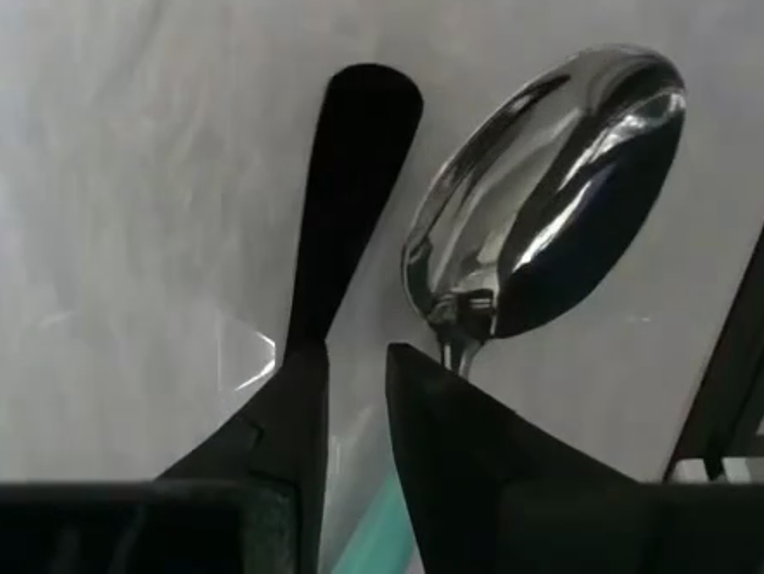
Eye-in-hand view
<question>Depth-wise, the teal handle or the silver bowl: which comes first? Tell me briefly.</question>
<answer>That would be the silver bowl.</answer>
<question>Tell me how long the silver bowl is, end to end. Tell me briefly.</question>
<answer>That's around 0.056 meters.</answer>
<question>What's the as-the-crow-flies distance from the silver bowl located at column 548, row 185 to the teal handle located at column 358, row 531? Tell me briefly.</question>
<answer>roughly 0.093 meters</answer>
